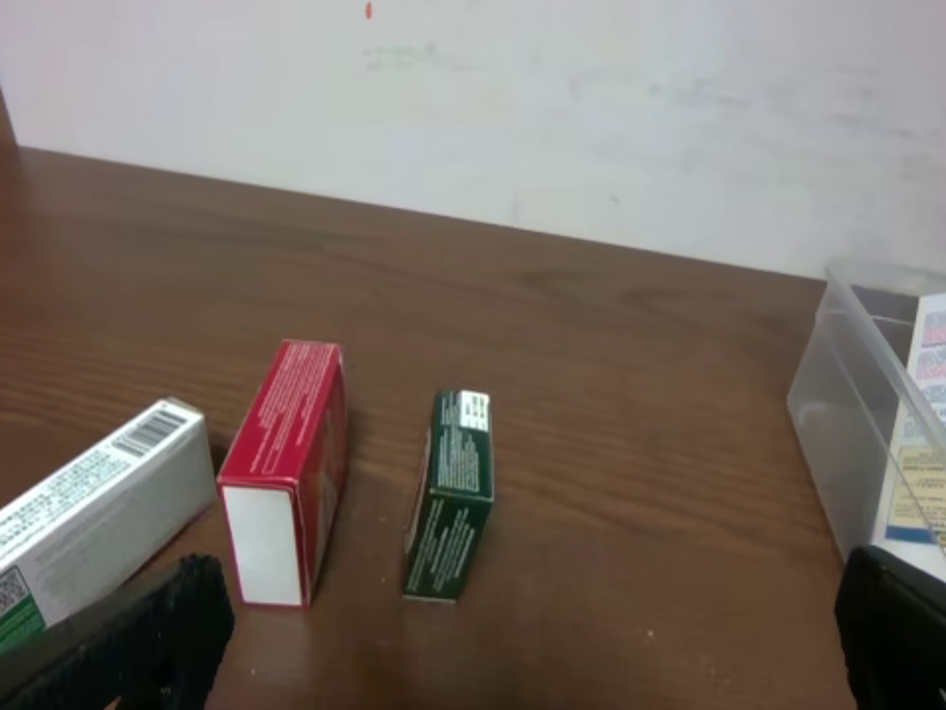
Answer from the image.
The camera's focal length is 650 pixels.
Should the white box seen at (52, 552) be moved right or left so that it lands in the horizontal middle of the photo?
Right

Horizontal direction for moving the red box seen at (282, 476) to the white box seen at (52, 552)? (left/right)
Left

Quick check: if the gripper pushes 20 cm straight ahead, do the fingertips stop short of the red box seen at (282, 476)? (yes/no)
No

